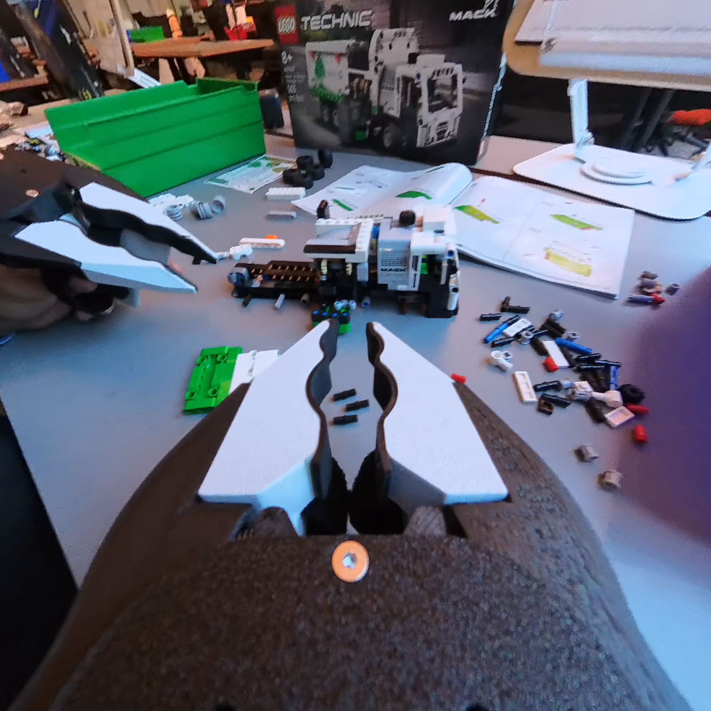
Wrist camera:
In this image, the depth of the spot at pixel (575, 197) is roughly 38 cm.
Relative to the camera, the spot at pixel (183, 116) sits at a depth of 46 cm.
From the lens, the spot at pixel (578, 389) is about 20 cm away.
